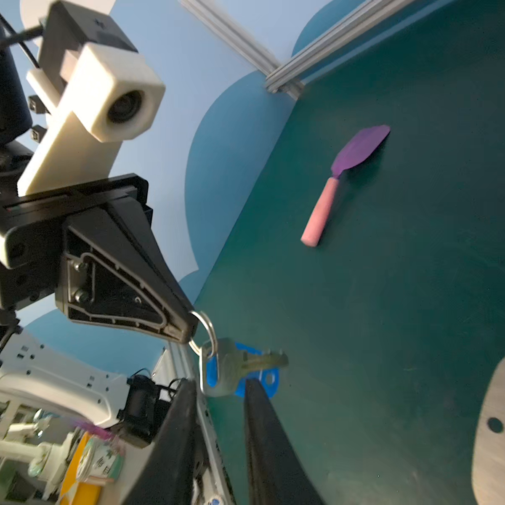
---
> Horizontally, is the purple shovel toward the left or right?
right
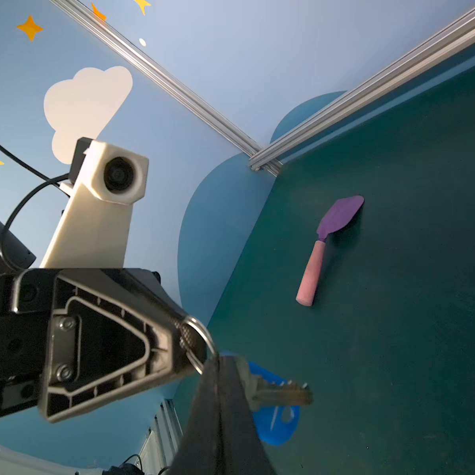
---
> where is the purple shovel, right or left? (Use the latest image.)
right
